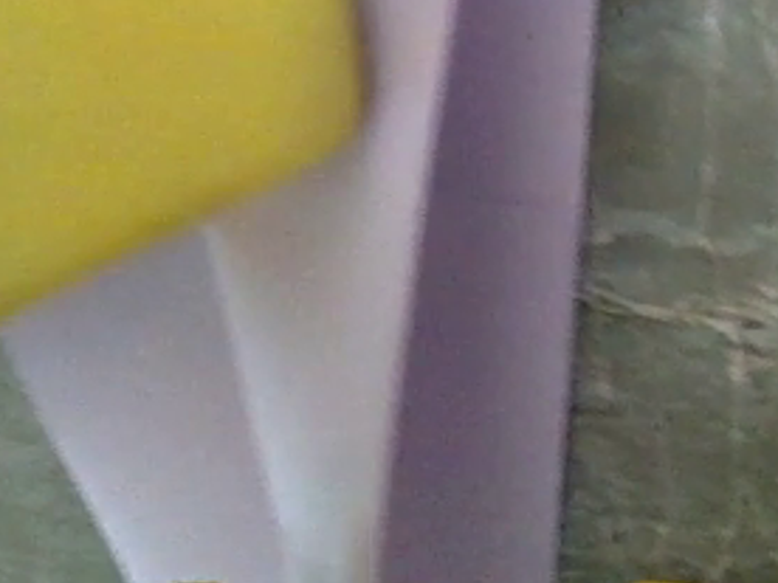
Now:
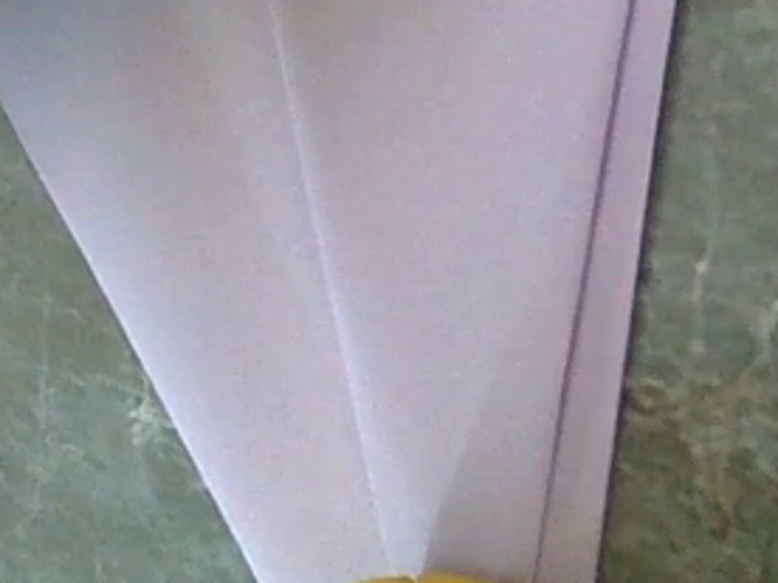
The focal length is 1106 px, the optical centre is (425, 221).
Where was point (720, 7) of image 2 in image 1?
[662, 328]
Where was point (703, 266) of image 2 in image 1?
[662, 529]
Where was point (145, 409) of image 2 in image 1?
out of view
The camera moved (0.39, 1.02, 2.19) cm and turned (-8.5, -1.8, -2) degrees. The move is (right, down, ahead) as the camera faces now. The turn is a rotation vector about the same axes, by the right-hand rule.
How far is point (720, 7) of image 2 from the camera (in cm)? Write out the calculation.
Match in image 1: (662, 328)
Lens distortion: small
Without the rotation = (662, 328) rotated by (8.5, 1.8, 2) degrees = (697, 173)
Shift in y = 173 - 7 = 166 px
Pixels from centre = 173 - 221 = -48 px
Depth = (focal length * move down - pixels from centre * move ahead) / shift = (1106 * 1.02 - (-48) * 2.19) / 166 = (1128.12 - (-105.12)) / 166 = 1233.24 / 166 = 7.4 cm
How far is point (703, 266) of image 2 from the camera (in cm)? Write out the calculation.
Match in image 1: (662, 529)
Lens distortion: small
Without the rotation = (662, 529) rotated by (8.5, 1.8, 2) degrees = (683, 368)
Shift in y = 368 - 266 = 102 px
Pixels from centre = 368 - 221 = 147 px
Depth = (focal length * move down - pixels from centre * move ahead) / shift = (1106 * 1.02 - 147 * 2.19) / 102 = (1128.12 - 321.93) / 102 = 806.19 / 102 = 7.9 cm
